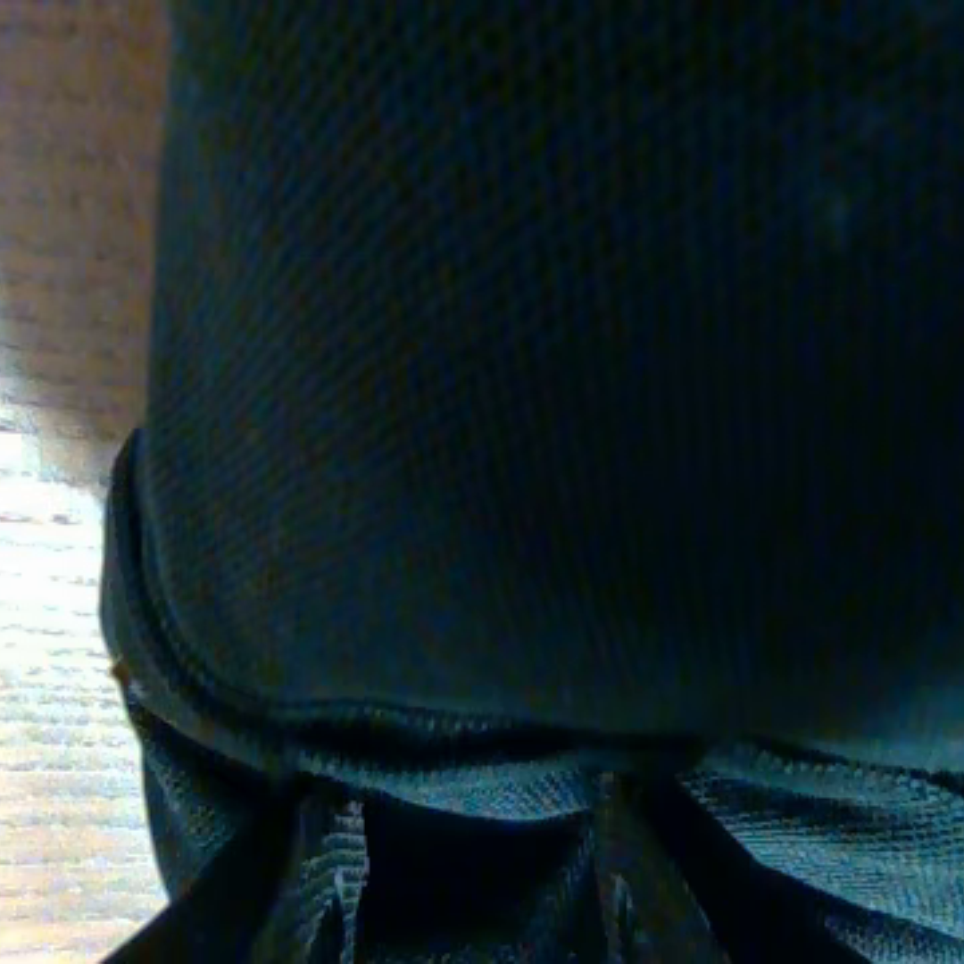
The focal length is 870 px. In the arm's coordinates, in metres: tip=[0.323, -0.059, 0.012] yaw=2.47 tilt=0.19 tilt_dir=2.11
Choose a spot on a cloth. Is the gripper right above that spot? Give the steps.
Cloth: at (724, 459)
Spot straight below the gripper: (468, 790)
Error right in the picture ≈ 0.021 m
Error up in the picture ≈ 0.043 m
Picture right, in the arm's axes = (cos(yaw), sin(yaw)) = (cos(2.47), sin(2.47)) = (-0.783, 0.622)
Picture up, in the arm's axes = (-sin(yaw), cos(yaw)) = (-0.622, -0.783)
Move = error right × picture right + error up × picture up = 0.021 × (-0.783, 0.622) + 0.043 × (-0.622, -0.783) = (-0.043, -0.021) m
Goal = tip + move = (0.323, -0.059) + (-0.043, -0.021) = (0.280, -0.080) m
Length of the move = √((-0.043)² + (-0.021)²) = 0.048 m
Lined up (within 0.02 m)? 0.048 ≥ 0.02, so no
